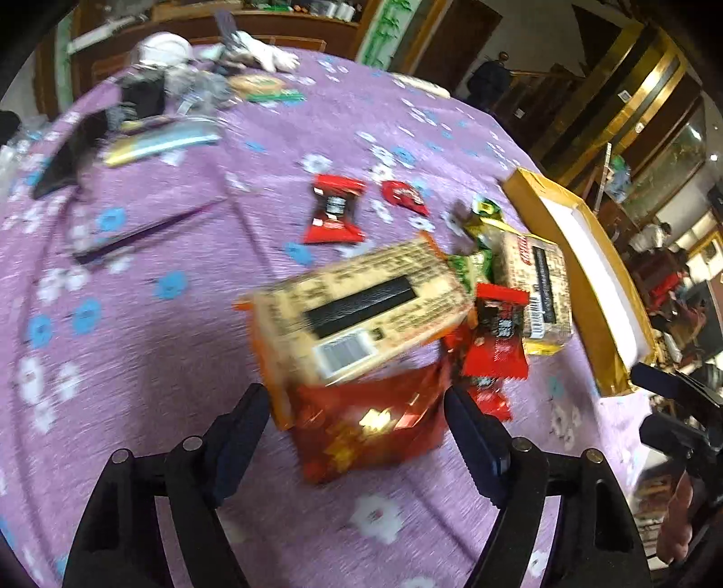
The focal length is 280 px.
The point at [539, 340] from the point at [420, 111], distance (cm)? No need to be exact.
43 centimetres.
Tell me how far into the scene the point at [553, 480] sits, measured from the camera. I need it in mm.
53 millimetres.
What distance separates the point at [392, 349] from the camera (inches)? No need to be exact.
5 inches.
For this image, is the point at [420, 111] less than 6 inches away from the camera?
No.
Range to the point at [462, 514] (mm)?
120 millimetres.
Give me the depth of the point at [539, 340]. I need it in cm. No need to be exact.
16 centimetres.
